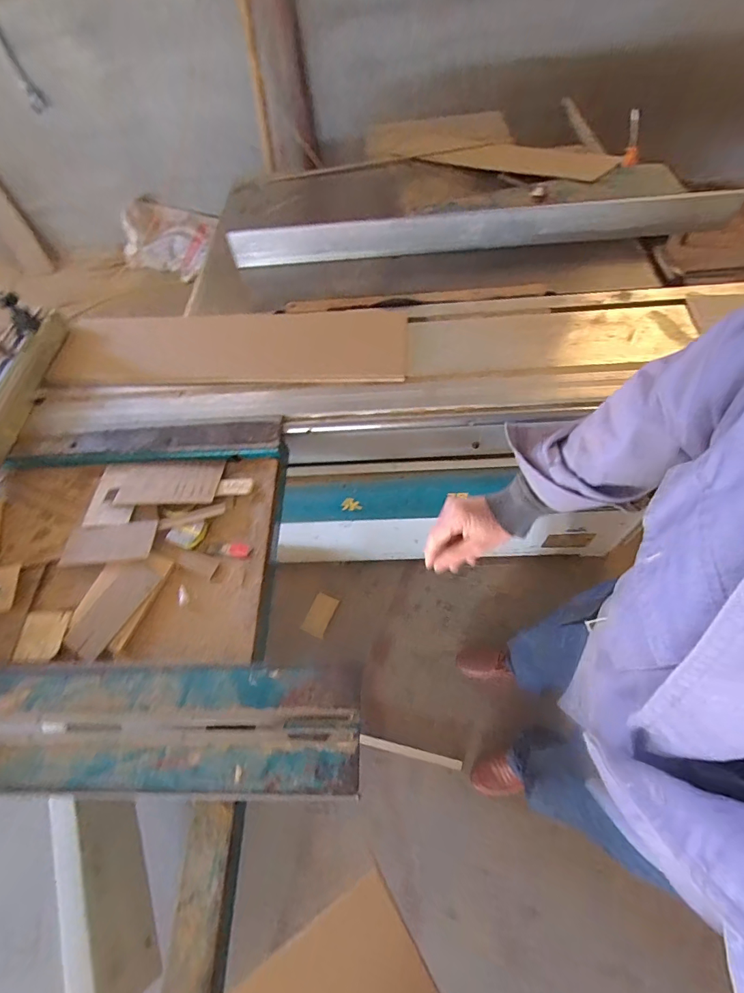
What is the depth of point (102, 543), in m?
0.700
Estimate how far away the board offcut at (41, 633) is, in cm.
65.1
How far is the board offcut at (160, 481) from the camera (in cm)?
75.8
